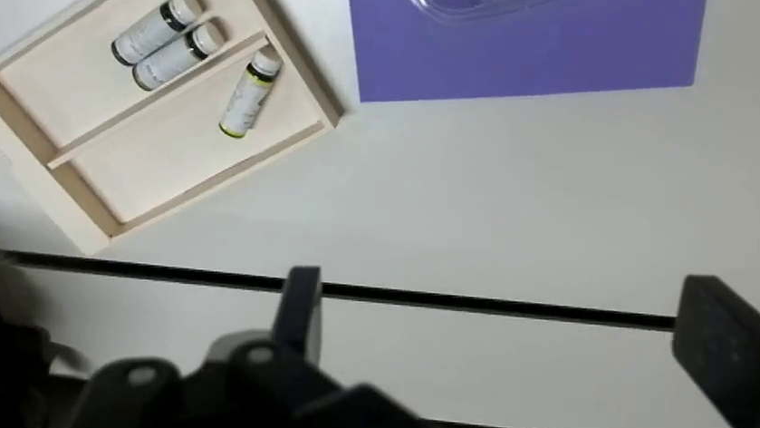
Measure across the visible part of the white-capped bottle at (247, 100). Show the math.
Actual size ≈ 8.1 cm
Endpoints: (230, 136), (273, 48)
Apparent size = sqrt((273 - 230)^2 + (136 - 48)^2) = 98 px
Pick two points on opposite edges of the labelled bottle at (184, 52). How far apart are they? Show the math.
Actual size ≈ 8.3 cm
Endpoints: (135, 82), (220, 31)
Apparent size = sqrt((220 - 135)^2 + (82 - 31)^2) = 99 px
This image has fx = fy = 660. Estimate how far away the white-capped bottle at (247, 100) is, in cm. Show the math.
Depth = focal length * actual size / apparent size = 660 * 8.1 / 98 = 54.6 cm
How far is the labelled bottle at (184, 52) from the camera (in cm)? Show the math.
Depth = focal length * actual size / apparent size = 660 * 8.3 / 99 = 55.3 cm
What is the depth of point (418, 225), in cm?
60.6
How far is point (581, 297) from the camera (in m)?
0.629
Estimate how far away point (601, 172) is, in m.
0.560
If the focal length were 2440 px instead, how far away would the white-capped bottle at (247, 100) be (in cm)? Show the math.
Depth = focal length * actual size / apparent size = 2440 * 8.1 / 98 = 201.7 cm
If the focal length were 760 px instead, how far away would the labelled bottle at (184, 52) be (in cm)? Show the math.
Depth = focal length * actual size / apparent size = 760 * 8.3 / 99 = 63.7 cm
